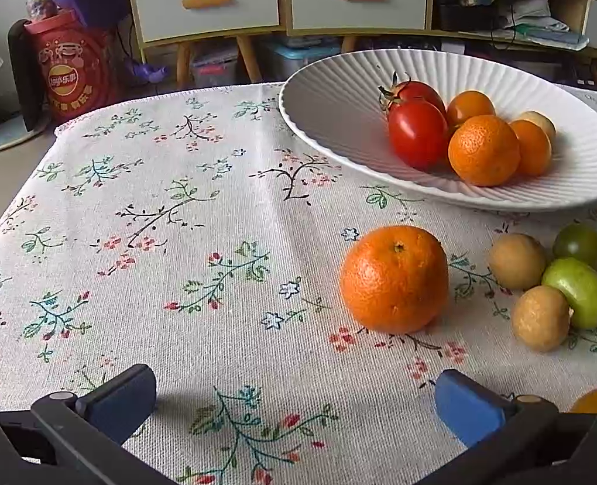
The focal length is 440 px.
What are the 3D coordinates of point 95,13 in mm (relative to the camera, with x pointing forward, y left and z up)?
(942, 527, 611)

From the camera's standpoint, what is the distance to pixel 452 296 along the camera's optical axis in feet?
0.579

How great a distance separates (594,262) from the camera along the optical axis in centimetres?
16.6

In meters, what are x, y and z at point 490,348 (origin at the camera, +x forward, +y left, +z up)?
(0.155, -0.075, -0.040)

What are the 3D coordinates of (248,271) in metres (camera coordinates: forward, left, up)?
(0.191, 0.022, -0.013)

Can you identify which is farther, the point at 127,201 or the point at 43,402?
the point at 127,201

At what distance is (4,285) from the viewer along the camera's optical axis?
0.190 meters

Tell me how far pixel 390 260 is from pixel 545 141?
0.127 metres

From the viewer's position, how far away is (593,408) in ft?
0.359

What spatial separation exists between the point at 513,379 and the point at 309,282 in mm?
93

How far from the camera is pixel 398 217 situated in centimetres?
21.5

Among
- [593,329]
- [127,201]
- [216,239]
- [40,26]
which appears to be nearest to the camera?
[593,329]

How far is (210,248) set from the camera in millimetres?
203

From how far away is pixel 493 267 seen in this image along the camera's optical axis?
174mm

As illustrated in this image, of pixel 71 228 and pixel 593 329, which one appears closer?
pixel 593 329

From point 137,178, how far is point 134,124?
0.289ft

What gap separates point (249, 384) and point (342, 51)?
43.24 inches

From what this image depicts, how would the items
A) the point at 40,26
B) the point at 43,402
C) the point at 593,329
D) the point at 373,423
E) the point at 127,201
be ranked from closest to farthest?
the point at 43,402, the point at 373,423, the point at 593,329, the point at 127,201, the point at 40,26

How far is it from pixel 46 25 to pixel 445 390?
1.251 meters

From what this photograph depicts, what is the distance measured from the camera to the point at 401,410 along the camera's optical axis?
5.45 inches

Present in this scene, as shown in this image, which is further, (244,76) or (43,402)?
(244,76)

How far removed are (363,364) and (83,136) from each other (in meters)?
0.281

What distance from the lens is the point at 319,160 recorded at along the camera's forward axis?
0.828 ft
